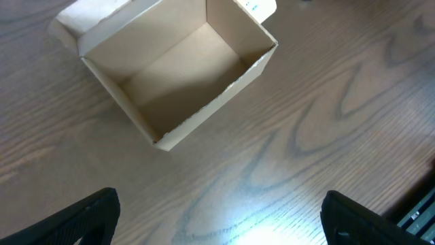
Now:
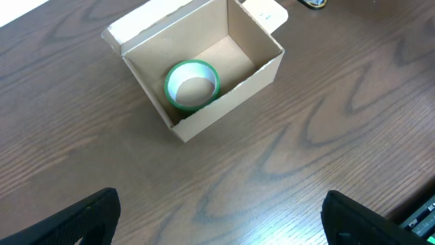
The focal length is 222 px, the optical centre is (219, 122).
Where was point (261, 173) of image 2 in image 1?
[247, 185]
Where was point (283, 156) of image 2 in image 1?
[270, 166]
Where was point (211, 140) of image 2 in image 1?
[191, 150]
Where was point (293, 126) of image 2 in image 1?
[281, 133]
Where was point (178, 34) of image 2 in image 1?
[150, 26]
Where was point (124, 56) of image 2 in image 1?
[83, 56]
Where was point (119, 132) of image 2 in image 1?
[82, 142]
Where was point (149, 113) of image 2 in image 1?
[118, 119]
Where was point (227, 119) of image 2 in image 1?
[209, 125]
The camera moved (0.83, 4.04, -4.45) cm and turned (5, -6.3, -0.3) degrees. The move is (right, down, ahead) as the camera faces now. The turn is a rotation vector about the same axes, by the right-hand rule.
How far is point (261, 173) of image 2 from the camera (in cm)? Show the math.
In image 1: (247, 185)
Lens distortion: small
With the camera's turn undone = (247, 185) rotated by (-5, 6.3, 0.3) degrees = (273, 208)
Disparity in y = 208 − 173 = 35 px
Pixels from centre = 208 − 122 = 86 px
Depth = (focal length × move down − pixels from centre × move ahead) / disparity = (222 × 4.04 − 86 × (-4.45)) / 35 = (896.88 − (-382.7)) / 35 = 1279.58 / 35 = 36.6 cm
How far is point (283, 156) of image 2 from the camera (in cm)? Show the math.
In image 1: (270, 166)
Lens distortion: small
With the camera's turn undone = (270, 166) rotated by (-5, 6.3, 0.3) degrees = (298, 189)
Disparity in y = 189 − 156 = 33 px
Pixels from centre = 189 − 122 = 67 px
Depth = (focal length × move down − pixels from centre × move ahead) / disparity = (222 × 4.04 − 67 × (-4.45)) / 33 = (896.88 − (-298.15)) / 33 = 1195.03 / 33 = 36.2 cm
